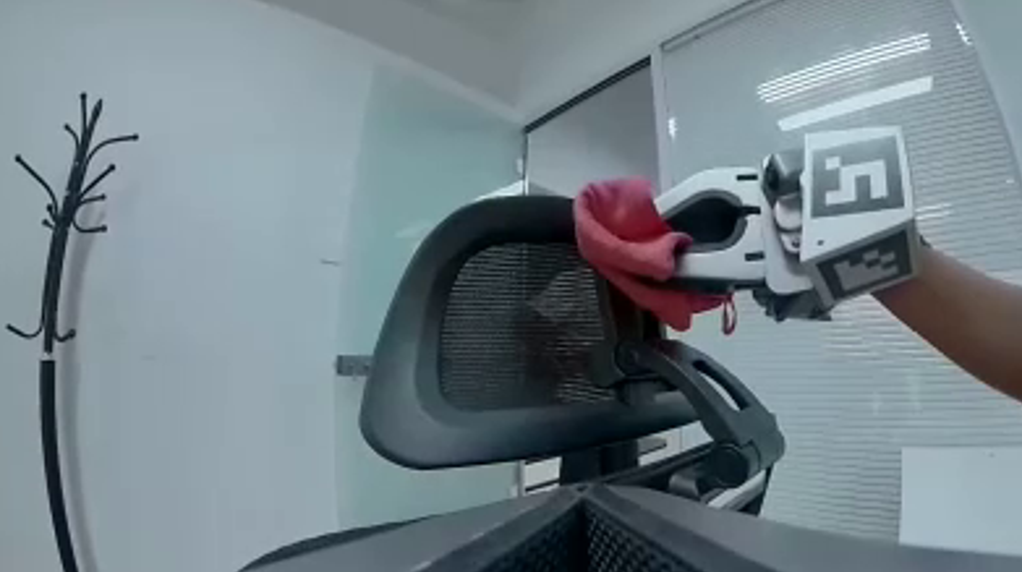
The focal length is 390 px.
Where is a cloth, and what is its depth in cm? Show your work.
Location: (636, 241)
Edge pixels: (591, 184), (691, 322)
Apparent size = sqrt((691 - 591)**2 + (322 - 184)**2) = 170 px
Actual size ~ 12.1 cm
Depth = focal length * actual size / apparent size = 390 * 12.1 / 170 = 27.8 cm
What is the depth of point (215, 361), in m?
1.110
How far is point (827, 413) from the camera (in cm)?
100.6
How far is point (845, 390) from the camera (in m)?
0.981
